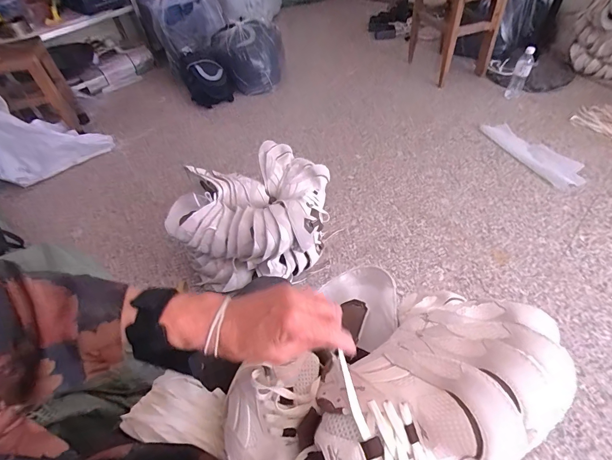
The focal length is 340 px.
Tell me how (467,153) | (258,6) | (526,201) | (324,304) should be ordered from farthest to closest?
(258,6)
(467,153)
(526,201)
(324,304)

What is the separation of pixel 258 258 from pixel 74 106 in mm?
1401

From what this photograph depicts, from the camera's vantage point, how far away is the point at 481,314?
0.376m

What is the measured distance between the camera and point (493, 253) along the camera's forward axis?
1021 mm

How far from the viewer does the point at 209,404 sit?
0.429m

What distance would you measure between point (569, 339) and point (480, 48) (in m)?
1.263

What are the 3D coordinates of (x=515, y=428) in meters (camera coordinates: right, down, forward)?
(0.162, 0.154, 0.262)

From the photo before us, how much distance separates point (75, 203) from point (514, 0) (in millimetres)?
2173

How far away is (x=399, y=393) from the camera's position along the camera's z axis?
0.311 meters

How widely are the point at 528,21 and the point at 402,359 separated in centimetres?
196.4

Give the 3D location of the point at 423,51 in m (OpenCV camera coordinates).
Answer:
(0.621, -0.937, 1.781)

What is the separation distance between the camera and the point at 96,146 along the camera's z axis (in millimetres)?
1420

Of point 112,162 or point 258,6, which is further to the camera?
point 258,6

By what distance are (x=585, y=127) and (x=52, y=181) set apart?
7.060 ft

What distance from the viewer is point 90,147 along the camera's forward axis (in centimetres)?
142.8

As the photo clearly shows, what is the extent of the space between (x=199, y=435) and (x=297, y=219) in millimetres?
517

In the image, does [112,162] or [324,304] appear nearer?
[324,304]

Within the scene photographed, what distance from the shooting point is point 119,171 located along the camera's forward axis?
4.633 feet

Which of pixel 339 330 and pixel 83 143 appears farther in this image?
pixel 83 143

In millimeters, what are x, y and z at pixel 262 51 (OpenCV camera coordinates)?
(-175, -720, 1368)

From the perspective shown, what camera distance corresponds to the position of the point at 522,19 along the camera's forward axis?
5.292ft

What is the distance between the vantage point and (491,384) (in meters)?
0.276

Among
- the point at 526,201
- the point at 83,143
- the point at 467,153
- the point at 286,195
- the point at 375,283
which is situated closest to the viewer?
the point at 375,283
